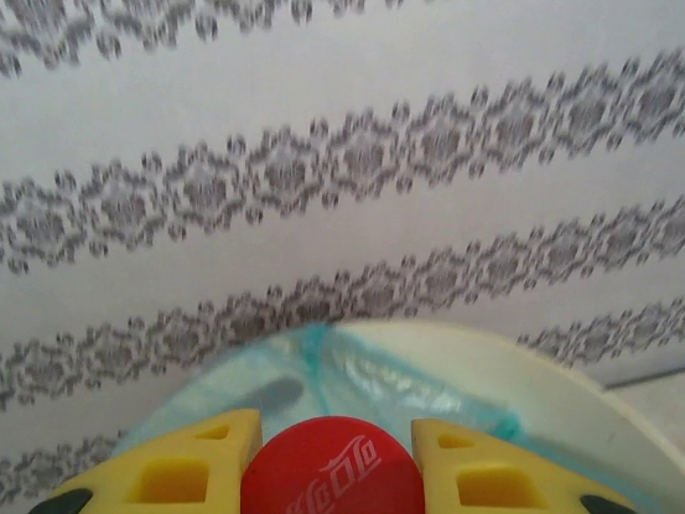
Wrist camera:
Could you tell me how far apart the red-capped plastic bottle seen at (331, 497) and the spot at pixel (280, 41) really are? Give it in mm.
299
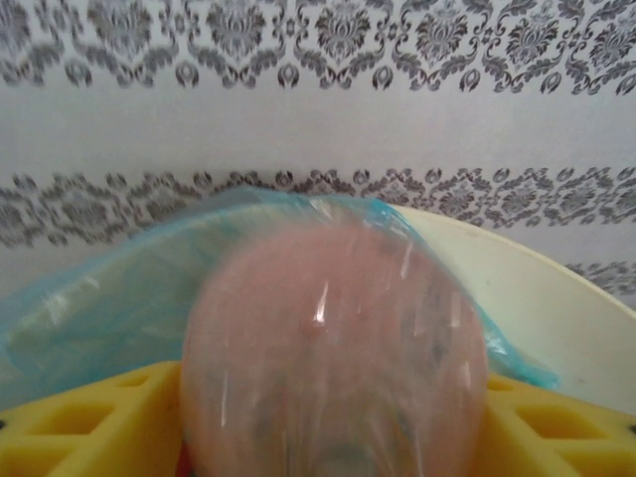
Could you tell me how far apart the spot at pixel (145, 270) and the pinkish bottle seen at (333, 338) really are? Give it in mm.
103
